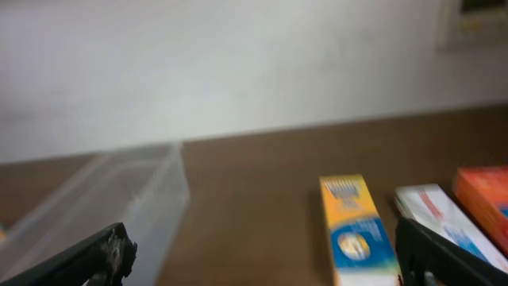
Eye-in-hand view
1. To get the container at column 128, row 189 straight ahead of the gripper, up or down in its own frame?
down
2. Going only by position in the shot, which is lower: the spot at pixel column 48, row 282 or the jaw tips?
The spot at pixel column 48, row 282.
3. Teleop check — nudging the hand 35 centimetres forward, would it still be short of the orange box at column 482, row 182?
Nope.
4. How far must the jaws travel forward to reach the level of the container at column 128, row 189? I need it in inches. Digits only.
11.9
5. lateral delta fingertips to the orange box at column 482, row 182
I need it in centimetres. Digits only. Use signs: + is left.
-27.3
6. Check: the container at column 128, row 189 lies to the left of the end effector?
Yep.
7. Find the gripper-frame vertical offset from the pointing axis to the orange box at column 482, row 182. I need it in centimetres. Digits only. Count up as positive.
-9.8
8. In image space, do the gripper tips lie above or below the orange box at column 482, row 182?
Below.
